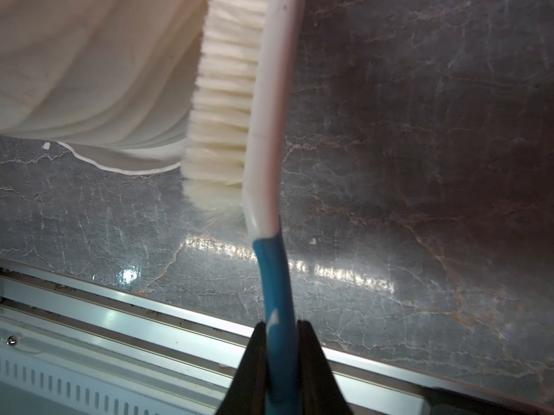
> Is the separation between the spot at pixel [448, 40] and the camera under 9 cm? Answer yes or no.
no
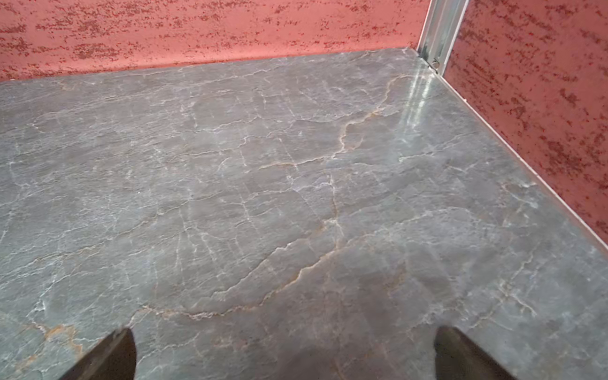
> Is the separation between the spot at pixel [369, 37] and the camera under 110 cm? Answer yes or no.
yes
